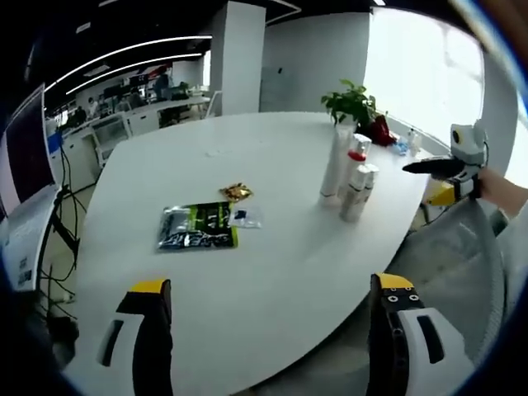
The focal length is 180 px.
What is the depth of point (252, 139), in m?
0.717
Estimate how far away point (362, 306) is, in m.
0.208
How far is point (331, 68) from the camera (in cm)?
204.8
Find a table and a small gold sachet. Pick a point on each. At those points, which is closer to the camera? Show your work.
Table: at (271, 272), depth ≈ 25.4 cm
Small gold sachet: at (237, 192), depth ≈ 40.7 cm
Compare the depths: 25.4 < 40.7
Closer: table
